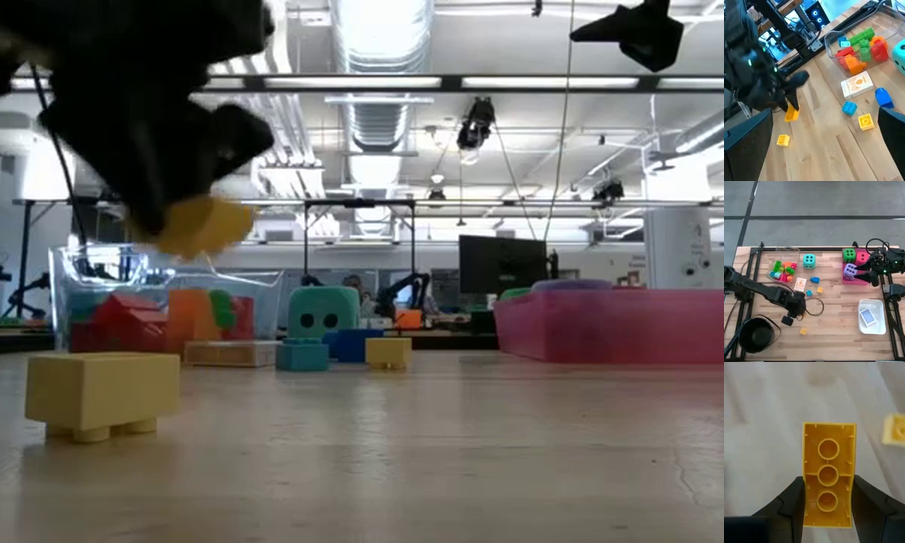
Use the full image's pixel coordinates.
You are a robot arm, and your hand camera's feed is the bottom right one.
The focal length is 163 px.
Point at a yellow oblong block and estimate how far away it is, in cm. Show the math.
Position in the image: (828, 462)
Edge pixels: (827, 527), (829, 423)
Apparent size = √((829 − 827)² + (527 − 423)²) = 104 px
Real size ≈ 6.4 cm
Distance = focal length × real size / apparent size = 163 × 6.4 / 104 = 10.0 cm
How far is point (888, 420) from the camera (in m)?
0.183
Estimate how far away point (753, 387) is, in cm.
20.2
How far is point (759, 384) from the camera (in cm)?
20.2
